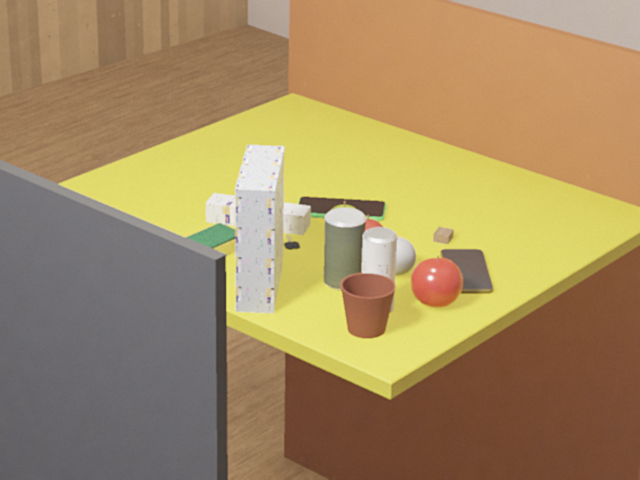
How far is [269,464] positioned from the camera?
12.610 feet

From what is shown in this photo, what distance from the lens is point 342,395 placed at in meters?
3.67

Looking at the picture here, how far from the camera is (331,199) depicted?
116.64 inches

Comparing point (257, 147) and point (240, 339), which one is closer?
point (257, 147)

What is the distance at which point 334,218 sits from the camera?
8.601ft

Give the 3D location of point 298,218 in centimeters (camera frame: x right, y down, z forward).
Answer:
(-3.7, -3.7, 283.2)

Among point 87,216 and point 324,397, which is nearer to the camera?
point 87,216

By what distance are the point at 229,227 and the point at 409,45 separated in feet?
2.11

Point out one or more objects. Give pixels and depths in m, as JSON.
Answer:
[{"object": "phone", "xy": [330, 203], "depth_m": 2.947}]

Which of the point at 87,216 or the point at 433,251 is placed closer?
the point at 87,216

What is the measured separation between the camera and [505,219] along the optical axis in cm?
292.0

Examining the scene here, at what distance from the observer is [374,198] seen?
117.73 inches

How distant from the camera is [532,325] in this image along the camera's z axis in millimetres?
3237

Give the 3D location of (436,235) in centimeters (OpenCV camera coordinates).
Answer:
(20.0, -0.8, 282.4)

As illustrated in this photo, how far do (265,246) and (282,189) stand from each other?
0.486ft

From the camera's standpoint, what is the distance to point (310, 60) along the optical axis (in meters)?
3.40

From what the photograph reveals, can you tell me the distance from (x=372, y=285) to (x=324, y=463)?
1.31 m

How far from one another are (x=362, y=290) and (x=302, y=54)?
3.216ft
